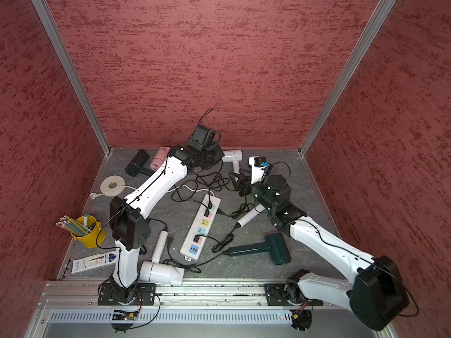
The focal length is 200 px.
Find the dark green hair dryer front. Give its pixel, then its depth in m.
(274, 242), 0.835 m
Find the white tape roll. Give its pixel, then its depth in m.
(109, 182), 1.072 m
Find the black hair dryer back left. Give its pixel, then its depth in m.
(133, 167), 1.074 m
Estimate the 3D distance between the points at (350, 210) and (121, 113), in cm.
117.6
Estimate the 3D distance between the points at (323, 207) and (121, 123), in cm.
114.1
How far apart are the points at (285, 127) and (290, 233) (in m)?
0.731
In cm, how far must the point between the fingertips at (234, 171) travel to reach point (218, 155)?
10.4
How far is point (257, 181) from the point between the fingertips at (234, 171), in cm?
11.4
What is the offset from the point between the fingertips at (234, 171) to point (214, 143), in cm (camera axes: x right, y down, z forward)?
-8.2, -10.1, -5.4
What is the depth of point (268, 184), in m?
0.602
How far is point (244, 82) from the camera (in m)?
0.935
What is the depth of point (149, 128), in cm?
115.3
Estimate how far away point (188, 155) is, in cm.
58.0
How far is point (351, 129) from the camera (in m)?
0.891
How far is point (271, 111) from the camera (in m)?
1.058
